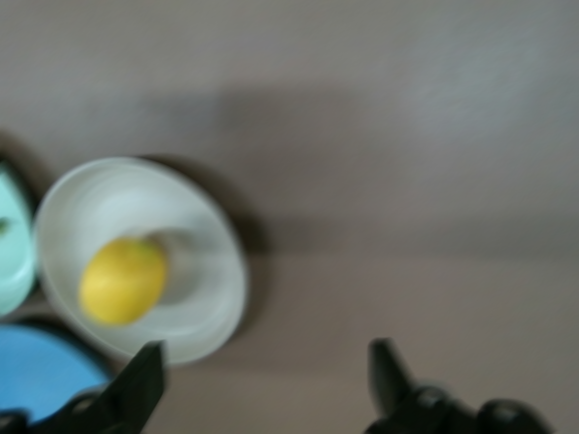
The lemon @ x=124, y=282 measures 6.1 cm across.
